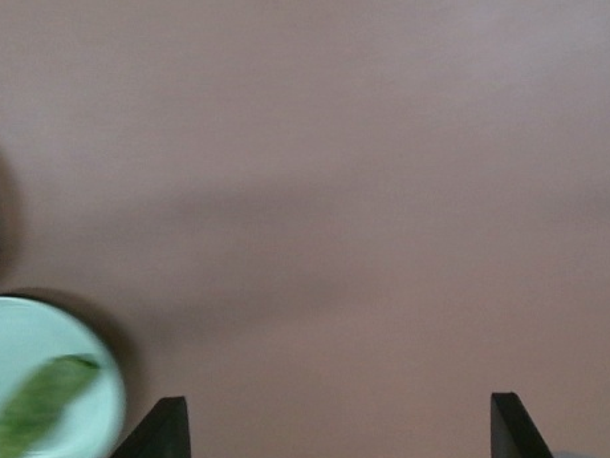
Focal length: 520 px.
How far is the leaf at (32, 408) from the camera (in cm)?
51.0
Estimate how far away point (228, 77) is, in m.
0.457
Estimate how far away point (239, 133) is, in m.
0.467
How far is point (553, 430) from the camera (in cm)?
54.5
